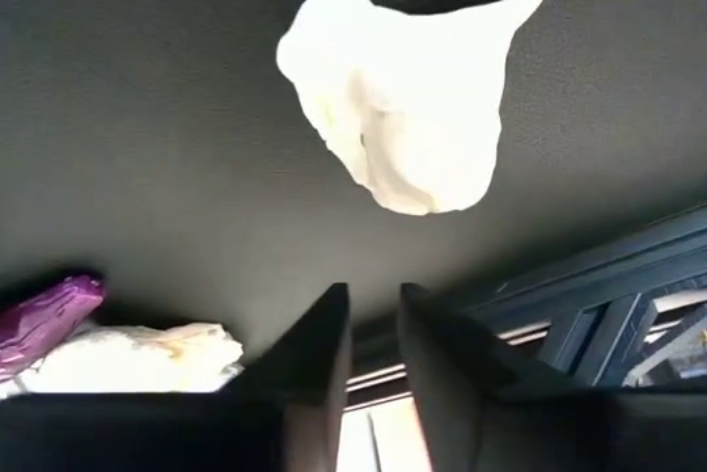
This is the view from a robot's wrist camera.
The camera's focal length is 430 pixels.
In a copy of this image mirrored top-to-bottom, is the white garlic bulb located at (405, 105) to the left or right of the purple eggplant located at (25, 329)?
right
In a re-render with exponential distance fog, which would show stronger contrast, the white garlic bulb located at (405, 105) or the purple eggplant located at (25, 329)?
the white garlic bulb
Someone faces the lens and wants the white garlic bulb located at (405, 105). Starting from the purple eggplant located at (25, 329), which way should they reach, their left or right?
left
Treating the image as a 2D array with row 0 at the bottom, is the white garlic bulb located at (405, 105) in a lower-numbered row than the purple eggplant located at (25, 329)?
no
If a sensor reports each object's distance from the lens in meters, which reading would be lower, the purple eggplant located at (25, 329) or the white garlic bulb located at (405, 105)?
the white garlic bulb
